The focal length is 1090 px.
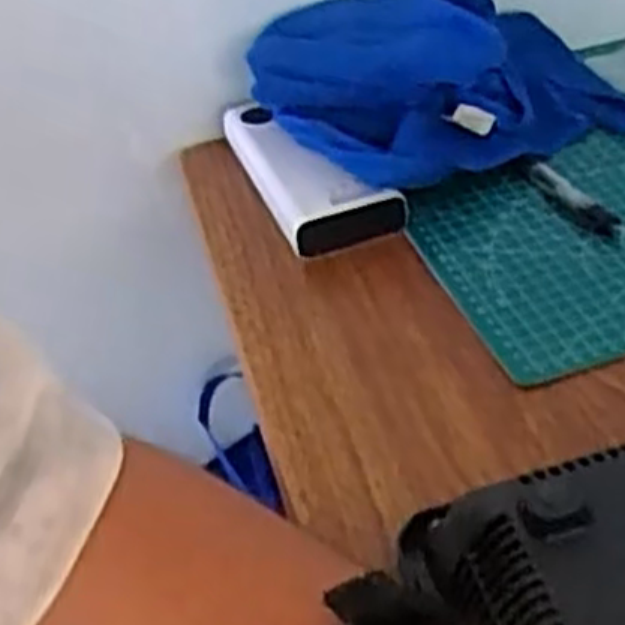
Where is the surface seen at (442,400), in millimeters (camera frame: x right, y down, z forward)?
(62, 41, 517)

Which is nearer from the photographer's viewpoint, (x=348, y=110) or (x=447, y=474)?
(x=447, y=474)

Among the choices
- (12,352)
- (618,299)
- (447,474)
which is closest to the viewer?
(12,352)

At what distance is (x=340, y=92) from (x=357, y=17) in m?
0.054

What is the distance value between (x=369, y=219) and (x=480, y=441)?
0.537ft

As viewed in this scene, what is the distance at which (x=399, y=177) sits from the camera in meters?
0.607

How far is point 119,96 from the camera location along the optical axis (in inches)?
38.19

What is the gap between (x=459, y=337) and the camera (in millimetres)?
545

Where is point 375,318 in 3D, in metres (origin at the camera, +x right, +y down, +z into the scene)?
(0.033, 0.003, 0.574)

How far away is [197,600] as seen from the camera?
1.110 ft

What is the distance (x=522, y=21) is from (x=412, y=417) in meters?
0.333

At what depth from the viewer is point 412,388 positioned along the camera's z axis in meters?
0.525

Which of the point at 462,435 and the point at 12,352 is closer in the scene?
the point at 12,352

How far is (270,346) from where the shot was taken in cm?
55.1

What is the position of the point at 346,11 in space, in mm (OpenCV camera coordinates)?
(21, -188, 673)

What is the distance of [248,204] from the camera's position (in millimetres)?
663

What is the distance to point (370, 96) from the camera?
0.647 meters

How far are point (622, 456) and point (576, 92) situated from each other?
1.162 ft

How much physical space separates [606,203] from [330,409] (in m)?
0.216

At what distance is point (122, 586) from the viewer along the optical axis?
1.154 feet

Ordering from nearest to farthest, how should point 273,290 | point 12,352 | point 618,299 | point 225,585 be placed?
point 225,585 → point 12,352 → point 618,299 → point 273,290

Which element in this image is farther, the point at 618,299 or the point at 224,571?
the point at 618,299

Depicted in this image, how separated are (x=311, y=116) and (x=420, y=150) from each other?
0.073m
